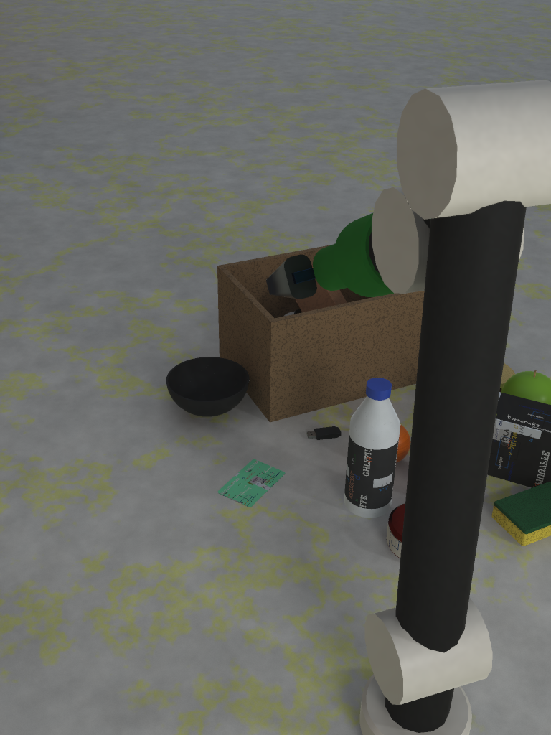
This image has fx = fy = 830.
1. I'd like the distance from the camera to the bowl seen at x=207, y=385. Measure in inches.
51.1 inches
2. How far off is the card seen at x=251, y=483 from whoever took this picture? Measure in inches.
43.9 inches
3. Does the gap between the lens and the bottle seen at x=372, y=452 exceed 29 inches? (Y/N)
Y
